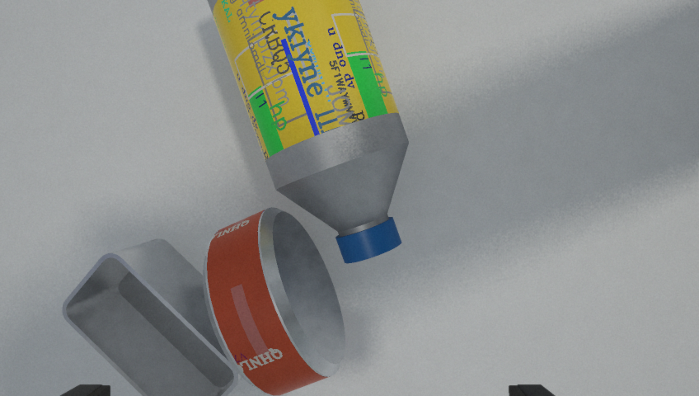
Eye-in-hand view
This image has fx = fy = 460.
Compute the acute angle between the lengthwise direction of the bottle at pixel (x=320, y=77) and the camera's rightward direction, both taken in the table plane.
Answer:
approximately 70°
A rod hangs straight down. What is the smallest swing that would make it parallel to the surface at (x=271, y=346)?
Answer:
approximately 77°
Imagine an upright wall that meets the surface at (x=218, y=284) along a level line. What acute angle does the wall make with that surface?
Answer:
approximately 61°
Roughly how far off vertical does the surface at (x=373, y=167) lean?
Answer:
approximately 43°
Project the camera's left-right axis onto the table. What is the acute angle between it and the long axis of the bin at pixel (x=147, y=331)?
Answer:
approximately 42°
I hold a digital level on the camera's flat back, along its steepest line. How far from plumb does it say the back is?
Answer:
approximately 81°
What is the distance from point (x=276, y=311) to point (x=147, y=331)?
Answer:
approximately 0.133 m
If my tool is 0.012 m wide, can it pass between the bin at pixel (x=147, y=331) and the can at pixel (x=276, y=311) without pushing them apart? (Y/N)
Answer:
Y
